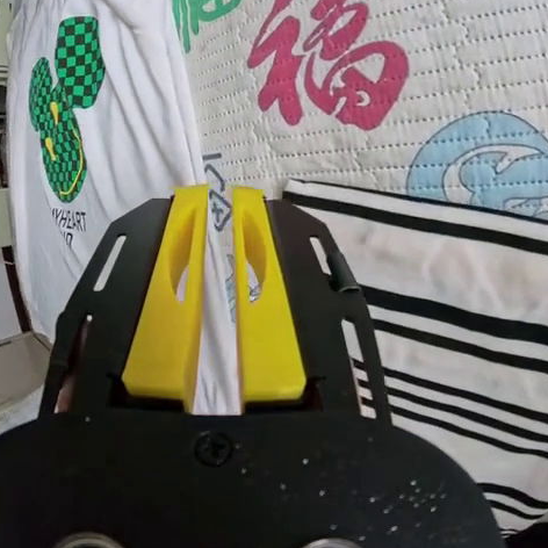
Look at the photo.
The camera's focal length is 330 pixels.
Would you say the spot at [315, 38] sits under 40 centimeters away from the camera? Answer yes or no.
Yes
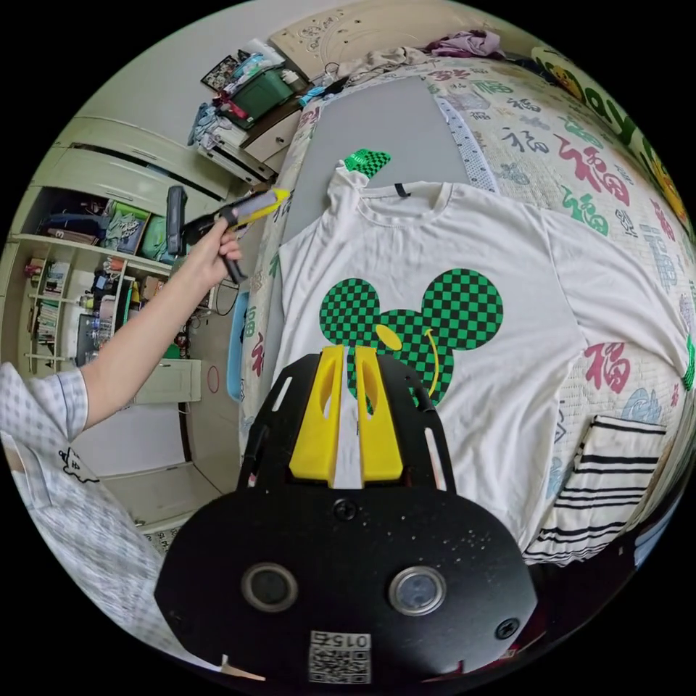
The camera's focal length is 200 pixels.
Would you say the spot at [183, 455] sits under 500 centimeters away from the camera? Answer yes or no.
Yes
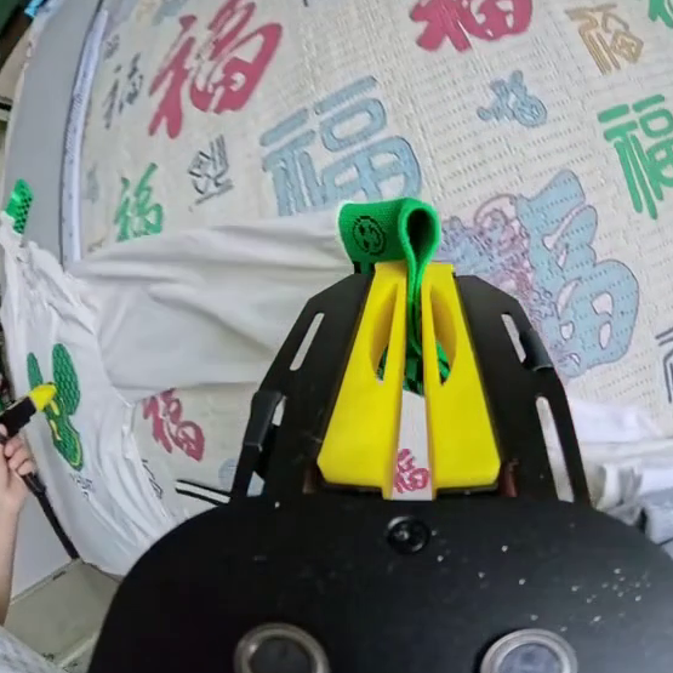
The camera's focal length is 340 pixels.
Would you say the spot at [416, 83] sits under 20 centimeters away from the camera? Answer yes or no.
No
